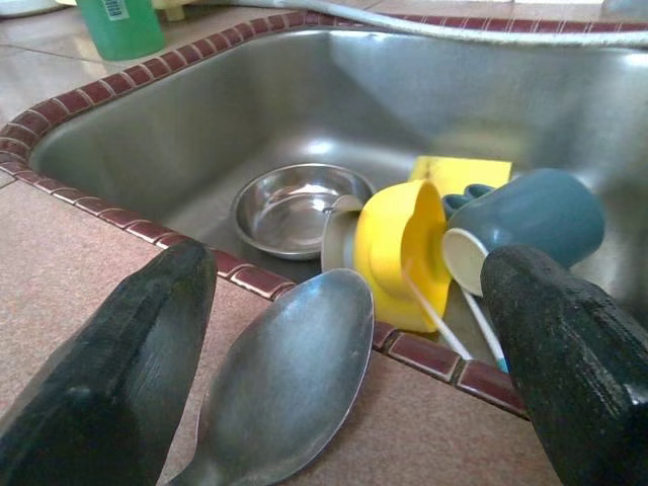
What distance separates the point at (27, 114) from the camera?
27.8 centimeters
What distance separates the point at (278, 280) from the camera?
14.1 centimeters
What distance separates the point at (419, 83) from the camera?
39.1 centimeters
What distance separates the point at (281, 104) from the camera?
45.8 centimeters
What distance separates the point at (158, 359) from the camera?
6.7 centimeters
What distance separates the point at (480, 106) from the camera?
37.1 centimeters
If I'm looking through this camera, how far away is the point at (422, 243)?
28.5 centimeters
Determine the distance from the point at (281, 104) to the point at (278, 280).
35.9 centimeters
